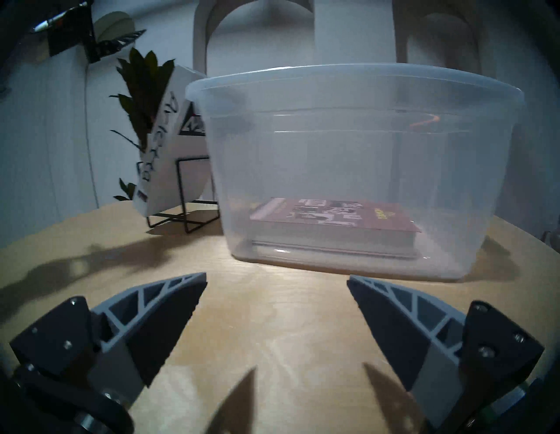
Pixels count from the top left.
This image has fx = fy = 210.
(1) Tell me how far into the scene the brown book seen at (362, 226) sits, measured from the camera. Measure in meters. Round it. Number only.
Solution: 0.25
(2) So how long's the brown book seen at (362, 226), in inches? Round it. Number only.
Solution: 8
